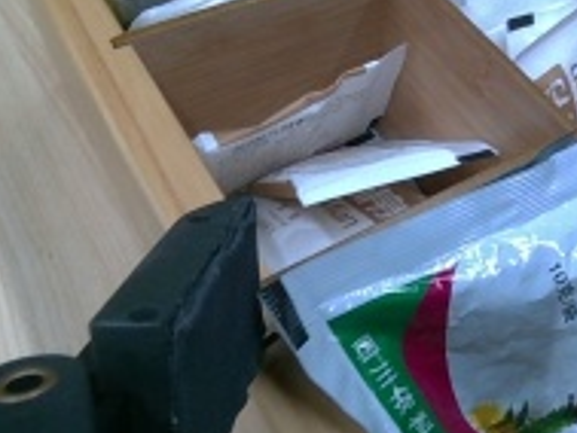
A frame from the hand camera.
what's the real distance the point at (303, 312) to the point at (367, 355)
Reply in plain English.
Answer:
A straight line from the point at (303, 312) to the point at (367, 355) would be 1.2 cm long.
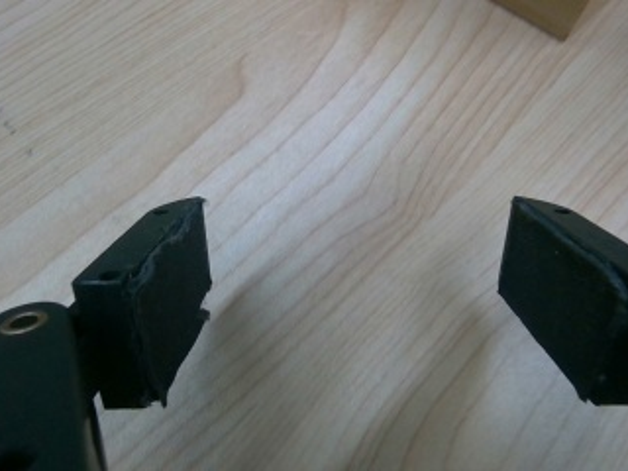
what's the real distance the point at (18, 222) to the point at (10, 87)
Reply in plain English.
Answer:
A straight line from the point at (18, 222) to the point at (10, 87) would be 5.4 cm long.
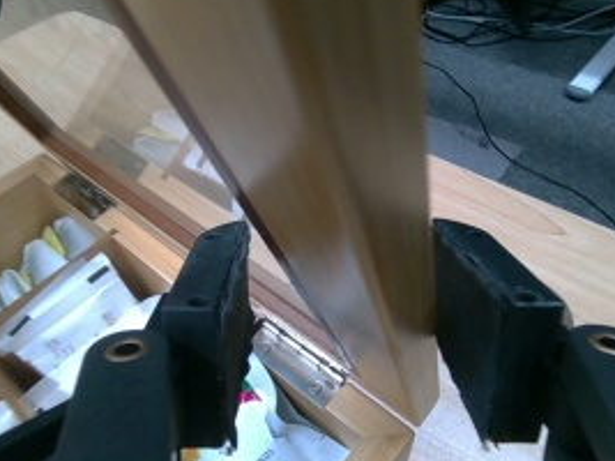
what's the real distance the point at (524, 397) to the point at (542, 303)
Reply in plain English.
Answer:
A straight line from the point at (524, 397) to the point at (542, 303) would be 1.6 cm long.
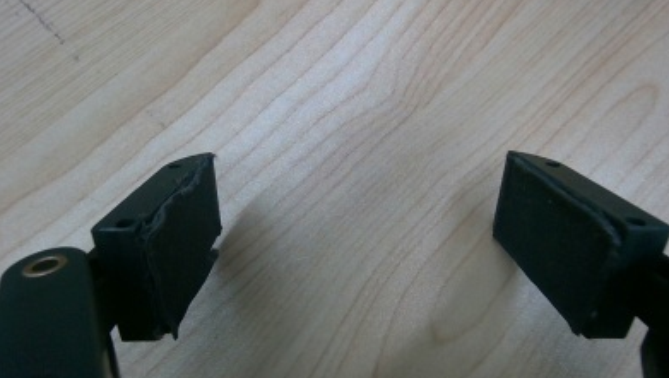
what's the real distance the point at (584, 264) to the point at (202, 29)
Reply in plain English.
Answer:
A straight line from the point at (584, 264) to the point at (202, 29) would be 13.4 cm long.
